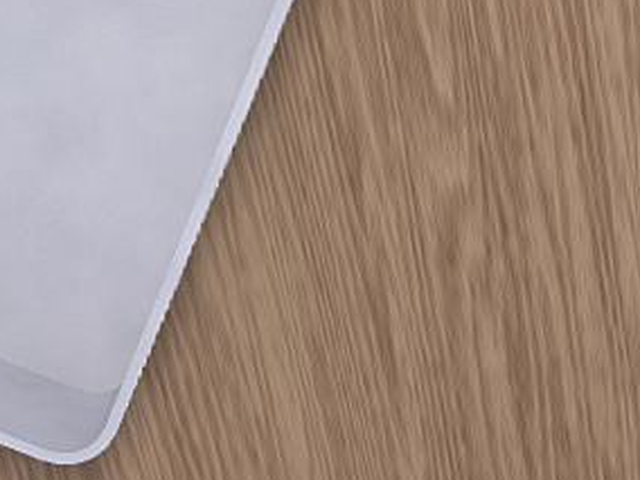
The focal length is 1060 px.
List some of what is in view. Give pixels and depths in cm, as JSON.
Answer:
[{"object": "tray", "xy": [7, 98], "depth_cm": 30.1}]

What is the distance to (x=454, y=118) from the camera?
30.8cm

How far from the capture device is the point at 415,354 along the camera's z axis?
32.3cm

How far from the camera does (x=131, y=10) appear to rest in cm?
29.7

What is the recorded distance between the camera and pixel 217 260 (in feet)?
1.03
